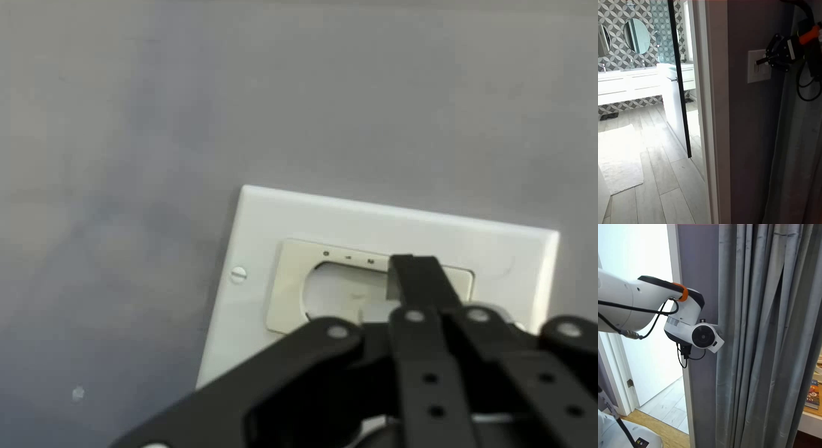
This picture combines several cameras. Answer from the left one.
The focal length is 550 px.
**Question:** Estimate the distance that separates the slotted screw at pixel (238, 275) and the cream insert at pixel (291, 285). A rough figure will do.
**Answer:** 22 millimetres

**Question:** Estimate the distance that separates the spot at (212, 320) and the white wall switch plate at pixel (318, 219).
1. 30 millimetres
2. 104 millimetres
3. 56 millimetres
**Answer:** 3

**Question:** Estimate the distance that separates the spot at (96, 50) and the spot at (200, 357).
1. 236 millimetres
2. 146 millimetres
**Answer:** 2

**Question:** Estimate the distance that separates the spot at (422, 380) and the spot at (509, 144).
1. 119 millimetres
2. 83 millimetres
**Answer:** 1

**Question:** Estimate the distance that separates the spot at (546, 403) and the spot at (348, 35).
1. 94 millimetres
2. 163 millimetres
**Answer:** 2

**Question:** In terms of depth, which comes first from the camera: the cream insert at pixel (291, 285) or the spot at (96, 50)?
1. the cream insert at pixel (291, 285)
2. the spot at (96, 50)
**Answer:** 1

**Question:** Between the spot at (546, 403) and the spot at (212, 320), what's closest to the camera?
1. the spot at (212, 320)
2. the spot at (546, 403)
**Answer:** 2

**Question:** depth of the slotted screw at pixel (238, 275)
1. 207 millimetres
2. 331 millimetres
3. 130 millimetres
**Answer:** 1

